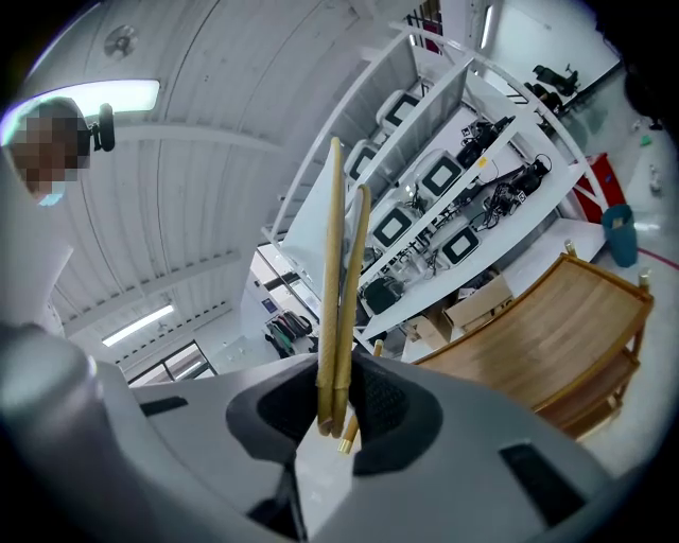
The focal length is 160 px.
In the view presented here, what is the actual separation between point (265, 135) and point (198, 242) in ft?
5.468

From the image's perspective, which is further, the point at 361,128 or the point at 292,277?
the point at 292,277

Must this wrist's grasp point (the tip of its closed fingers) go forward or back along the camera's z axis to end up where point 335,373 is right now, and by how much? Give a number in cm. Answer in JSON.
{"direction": "back", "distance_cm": 2.1}

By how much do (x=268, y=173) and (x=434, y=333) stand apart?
2.469 m

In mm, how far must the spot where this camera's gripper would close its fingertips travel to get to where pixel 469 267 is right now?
1032

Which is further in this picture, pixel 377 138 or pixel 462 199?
pixel 462 199

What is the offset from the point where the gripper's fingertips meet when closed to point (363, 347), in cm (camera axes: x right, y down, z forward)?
(28.9, 73.2, 157.4)

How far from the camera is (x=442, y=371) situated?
37.4 cm

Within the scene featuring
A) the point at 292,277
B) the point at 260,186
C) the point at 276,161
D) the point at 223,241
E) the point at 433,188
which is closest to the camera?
the point at 433,188

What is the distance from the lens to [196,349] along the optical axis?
9.424ft

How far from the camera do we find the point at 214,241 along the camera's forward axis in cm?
207.6

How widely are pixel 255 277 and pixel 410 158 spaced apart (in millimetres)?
4960

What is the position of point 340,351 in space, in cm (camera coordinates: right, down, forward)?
(0.1, 4.3, 8.7)

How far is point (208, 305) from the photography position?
10.341 ft

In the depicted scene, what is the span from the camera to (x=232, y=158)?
134.2 cm

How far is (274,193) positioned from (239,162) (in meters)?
0.588

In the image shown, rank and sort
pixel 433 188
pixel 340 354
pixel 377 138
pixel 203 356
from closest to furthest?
pixel 340 354 → pixel 433 188 → pixel 377 138 → pixel 203 356

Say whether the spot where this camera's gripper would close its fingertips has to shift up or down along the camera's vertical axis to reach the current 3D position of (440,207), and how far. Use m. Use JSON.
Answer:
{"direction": "up", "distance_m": 0.404}

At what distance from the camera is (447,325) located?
1077mm

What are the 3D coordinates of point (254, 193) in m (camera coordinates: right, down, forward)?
(-1.181, -1.171, 1.968)

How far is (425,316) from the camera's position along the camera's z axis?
1011mm

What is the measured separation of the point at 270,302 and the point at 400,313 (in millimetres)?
4250

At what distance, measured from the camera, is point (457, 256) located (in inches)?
34.72

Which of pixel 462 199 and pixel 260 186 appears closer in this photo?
pixel 260 186

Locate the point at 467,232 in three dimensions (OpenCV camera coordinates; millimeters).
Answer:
(813, -275, 831)

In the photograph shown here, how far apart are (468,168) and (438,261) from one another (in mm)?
654

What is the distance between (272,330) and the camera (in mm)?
3745
